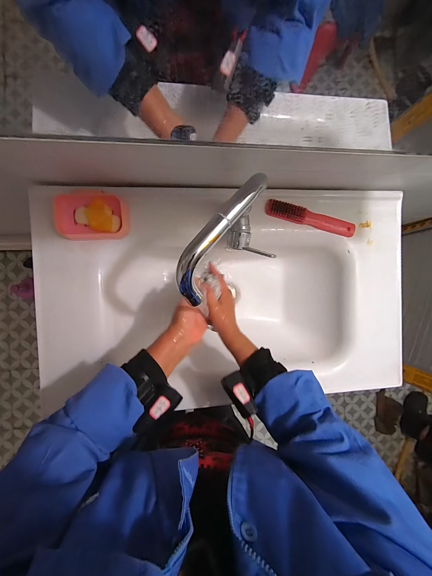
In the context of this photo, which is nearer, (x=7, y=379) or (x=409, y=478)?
(x=7, y=379)

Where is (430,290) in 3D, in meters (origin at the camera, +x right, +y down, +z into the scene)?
(0.703, 0.010, 0.738)

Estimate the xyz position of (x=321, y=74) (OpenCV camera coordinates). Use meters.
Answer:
(0.563, -1.141, 1.208)

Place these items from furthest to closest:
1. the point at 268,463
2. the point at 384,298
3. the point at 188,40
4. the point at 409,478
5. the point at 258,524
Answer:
the point at 409,478
the point at 384,298
the point at 188,40
the point at 268,463
the point at 258,524

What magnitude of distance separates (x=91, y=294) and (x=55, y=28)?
402 millimetres

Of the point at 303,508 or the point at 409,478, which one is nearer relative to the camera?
the point at 303,508

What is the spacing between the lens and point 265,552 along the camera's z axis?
0.184 meters

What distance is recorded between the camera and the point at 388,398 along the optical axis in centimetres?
133.8

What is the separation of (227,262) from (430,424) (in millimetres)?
1570

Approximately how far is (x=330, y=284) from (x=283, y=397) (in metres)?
0.327

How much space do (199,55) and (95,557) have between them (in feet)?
2.369

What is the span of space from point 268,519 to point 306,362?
0.370 m

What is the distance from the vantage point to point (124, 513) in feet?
0.662

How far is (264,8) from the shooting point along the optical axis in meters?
0.341

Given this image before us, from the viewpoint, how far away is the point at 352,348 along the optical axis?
0.547 metres

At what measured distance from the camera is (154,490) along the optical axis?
22.6 cm

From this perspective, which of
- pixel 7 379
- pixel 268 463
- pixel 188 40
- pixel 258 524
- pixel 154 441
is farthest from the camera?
pixel 7 379

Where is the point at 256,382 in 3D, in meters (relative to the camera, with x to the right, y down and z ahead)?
(0.066, 0.155, 0.372)

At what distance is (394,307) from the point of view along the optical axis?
1.771 feet

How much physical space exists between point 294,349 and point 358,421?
1139mm

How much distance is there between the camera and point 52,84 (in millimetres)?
448

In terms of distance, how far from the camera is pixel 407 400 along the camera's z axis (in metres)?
1.333

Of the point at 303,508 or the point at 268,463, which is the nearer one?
the point at 303,508
